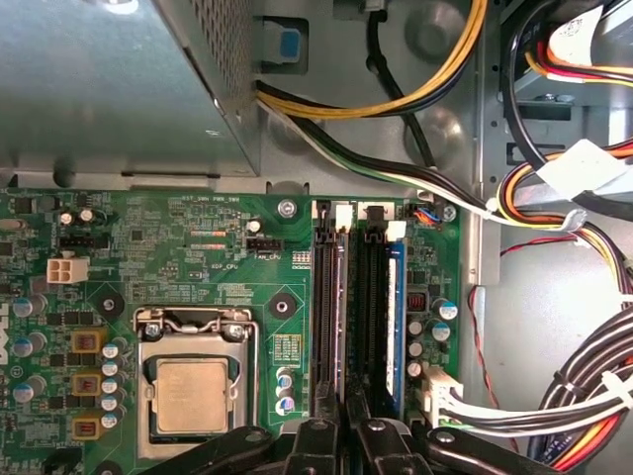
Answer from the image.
The distance between the lens and the point at <211, 195> is 17.3 centimeters.
The camera sees the point at <461, 381> at a depth of 18.7 centimeters.
The distance from the camera to the point at <569, 268> is 19.9 centimeters.
The point at <211, 195> and the point at <366, 54> are 9.9 centimeters apart.
Measured point to point, the point at <62, 254> and the point at <461, 381> are 18.9 centimeters apart.
Measured from the camera, the point at <62, 254> is 16.5 centimeters away.
The estimated depth of the point at <531, 224> from the camera is 15.9 centimeters.
The distance between the lens and the point at <337, 244> is 16.5 centimeters.
